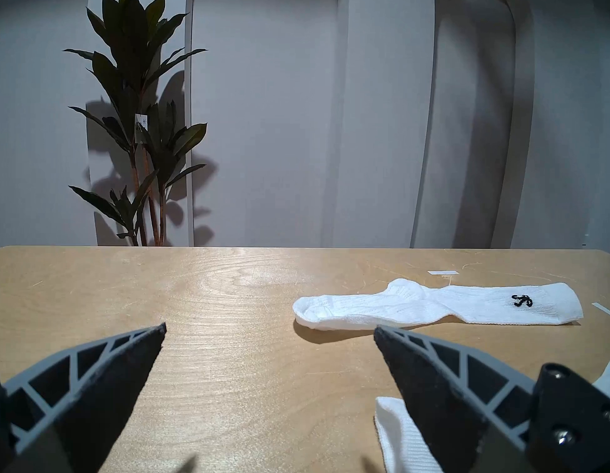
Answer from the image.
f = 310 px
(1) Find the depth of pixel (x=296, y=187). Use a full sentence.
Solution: In this image, the depth of pixel (x=296, y=187) is roughly 180.2 centimeters.
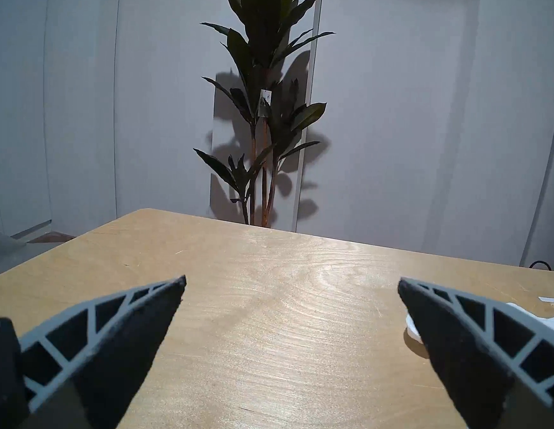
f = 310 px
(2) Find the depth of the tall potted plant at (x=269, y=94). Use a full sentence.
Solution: In this image, the depth of the tall potted plant at (x=269, y=94) is roughly 143.1 centimeters.
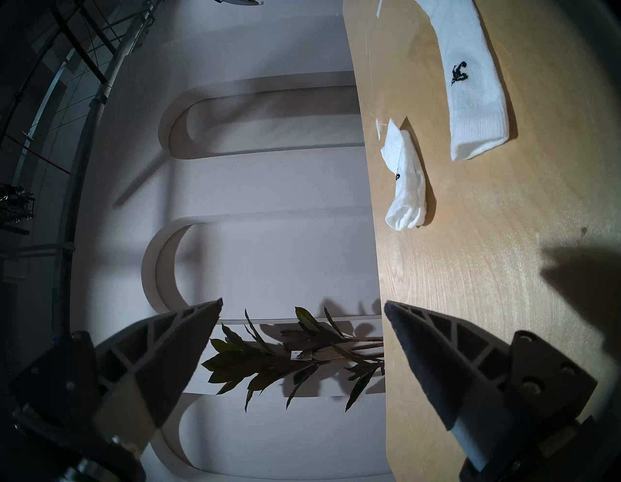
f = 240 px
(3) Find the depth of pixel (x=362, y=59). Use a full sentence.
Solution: In this image, the depth of pixel (x=362, y=59) is roughly 49.2 centimeters.
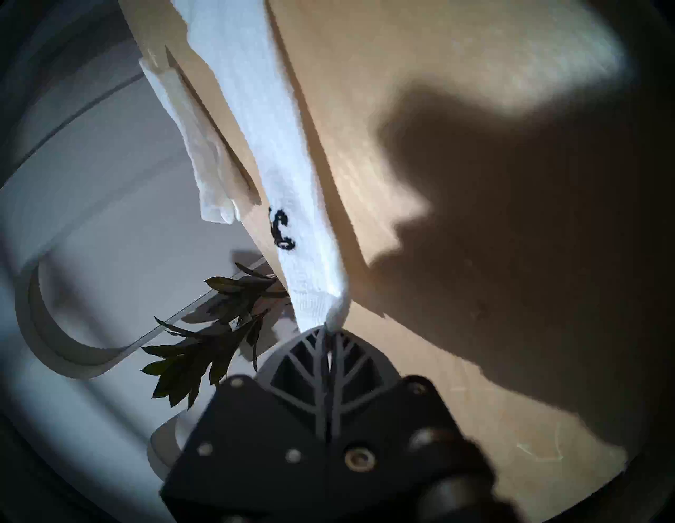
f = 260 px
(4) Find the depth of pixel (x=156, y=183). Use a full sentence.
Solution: In this image, the depth of pixel (x=156, y=183) is roughly 143.3 centimeters.
